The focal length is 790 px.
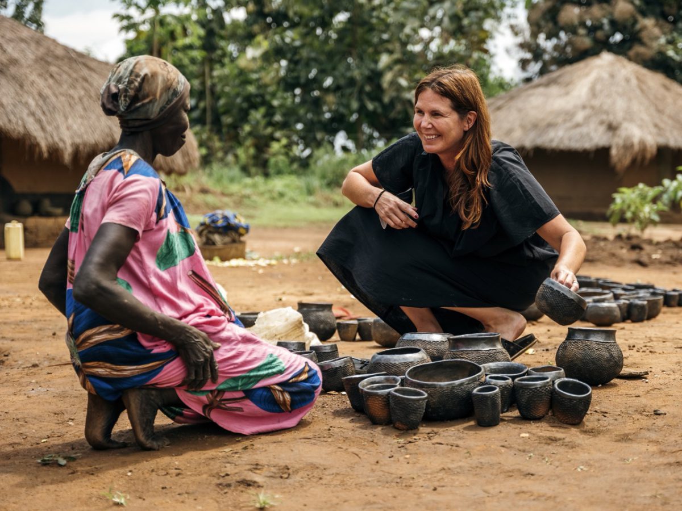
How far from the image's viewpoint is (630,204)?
1087cm

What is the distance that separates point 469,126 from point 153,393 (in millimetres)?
1841

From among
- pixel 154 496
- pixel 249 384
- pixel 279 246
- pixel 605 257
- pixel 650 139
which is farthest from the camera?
pixel 650 139

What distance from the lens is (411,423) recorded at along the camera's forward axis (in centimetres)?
267

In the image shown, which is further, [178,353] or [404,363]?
[404,363]

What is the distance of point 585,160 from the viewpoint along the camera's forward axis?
595 inches

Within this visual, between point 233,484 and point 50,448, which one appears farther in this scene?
point 50,448

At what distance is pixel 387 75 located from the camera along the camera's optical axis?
1875 centimetres

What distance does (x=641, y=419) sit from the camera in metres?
2.74

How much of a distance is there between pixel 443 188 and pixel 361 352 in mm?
1092

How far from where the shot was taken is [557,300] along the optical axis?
3078mm

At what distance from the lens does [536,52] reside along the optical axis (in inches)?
792

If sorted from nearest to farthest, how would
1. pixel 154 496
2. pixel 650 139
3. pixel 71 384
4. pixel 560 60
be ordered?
1. pixel 154 496
2. pixel 71 384
3. pixel 650 139
4. pixel 560 60

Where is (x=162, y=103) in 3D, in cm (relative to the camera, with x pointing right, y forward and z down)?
(-56, 248, -48)

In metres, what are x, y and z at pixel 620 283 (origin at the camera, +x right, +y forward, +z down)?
(2.40, 6.78, 0.24)

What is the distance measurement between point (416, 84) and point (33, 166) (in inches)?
335

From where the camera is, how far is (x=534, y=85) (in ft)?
53.1

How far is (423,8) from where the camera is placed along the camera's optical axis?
1877 centimetres

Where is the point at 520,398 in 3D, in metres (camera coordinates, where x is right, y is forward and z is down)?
(0.63, 2.75, 0.50)

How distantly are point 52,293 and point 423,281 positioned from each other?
1.74 metres

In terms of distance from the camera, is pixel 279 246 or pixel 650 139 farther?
pixel 650 139

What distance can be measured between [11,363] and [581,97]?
12.9 metres

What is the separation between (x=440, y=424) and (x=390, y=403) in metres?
0.21
